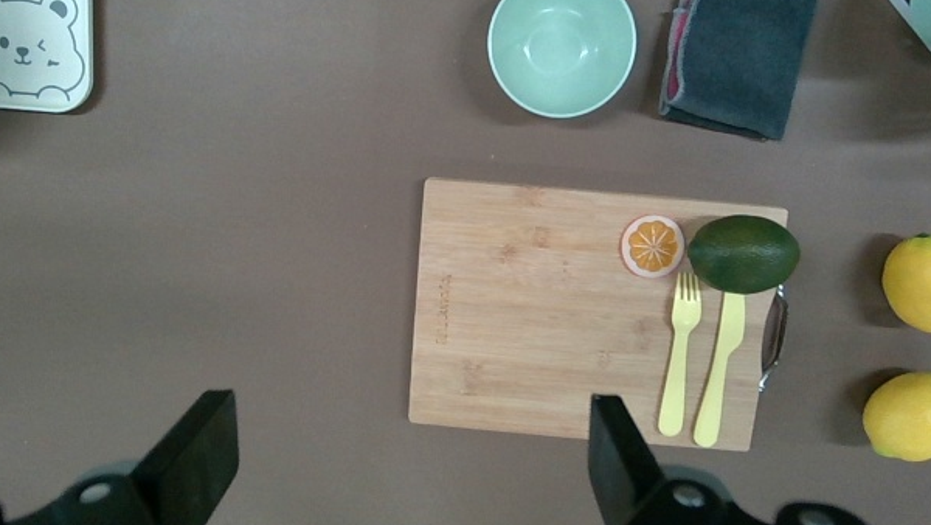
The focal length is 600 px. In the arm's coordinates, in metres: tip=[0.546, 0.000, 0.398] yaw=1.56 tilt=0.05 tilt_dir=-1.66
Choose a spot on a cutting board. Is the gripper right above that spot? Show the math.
Cutting board: pixel (536, 320)
Spot straight below the gripper: (463, 207)
Offset right in the image ≈ 0.067 m
Offset up in the image ≈ -0.107 m
Image right, in the arm's axes = (cos(yaw), sin(yaw)) = (cos(1.56), sin(1.56)) = (0.011, 1.000)
Image up, in the arm's axes = (-sin(yaw), cos(yaw)) = (-1.000, 0.011)
Move = offset right × image right + offset up × image up = 0.067 × (0.011, 1.000) + (-0.107) × (-1.000, 0.011) = (0.108, 0.066) m
New position = tip + move = (0.546, 0.000) + (0.108, 0.066) = (0.654, 0.066) m
Length of the move = √(0.108² + 0.066²) = 0.127 m
Lined up (within 0.02 m)? 0.127 ≥ 0.02, so no
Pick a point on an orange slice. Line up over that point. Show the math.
Orange slice: pixel (652, 243)
Spot straight below the gripper: (463, 207)
Offset right in the image ≈ 0.171 m
Offset up in the image ≈ -0.032 m
Image right, in the arm's axes = (cos(yaw), sin(yaw)) = (cos(1.56), sin(1.56)) = (0.011, 1.000)
Image up, in the arm's axes = (-sin(yaw), cos(yaw)) = (-1.000, 0.011)
Move = offset right × image right + offset up × image up = 0.171 × (0.011, 1.000) + (-0.032) × (-1.000, 0.011) = (0.034, 0.171) m
New position = tip + move = (0.546, 0.000) + (0.034, 0.171) = (0.580, 0.171) m
Length of the move = √(0.034² + 0.171²) = 0.174 m
Lined up before moving (within 0.02 m)? 0.174 ≥ 0.02, so no
